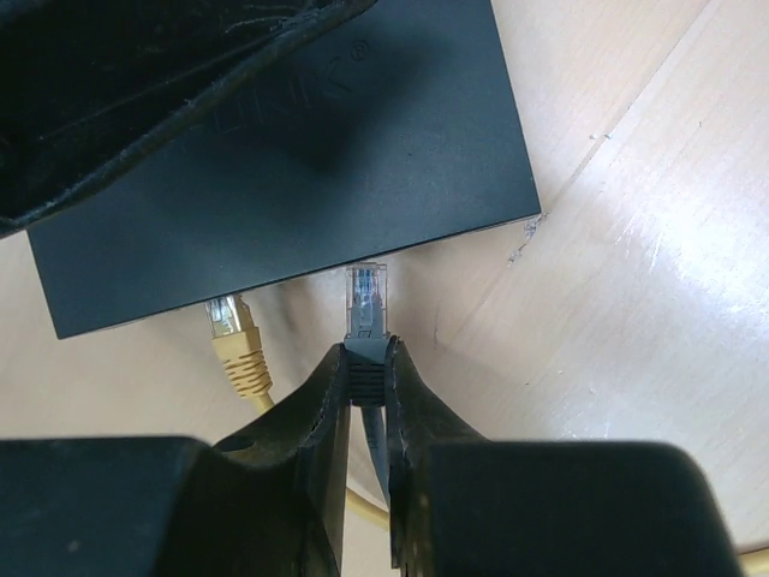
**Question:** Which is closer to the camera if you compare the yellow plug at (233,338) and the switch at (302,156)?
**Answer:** The switch is closer.

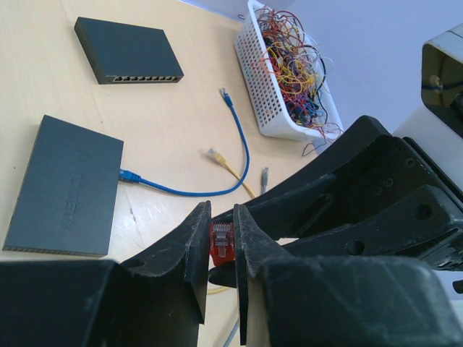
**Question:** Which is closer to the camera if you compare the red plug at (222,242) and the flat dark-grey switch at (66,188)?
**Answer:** The red plug is closer.

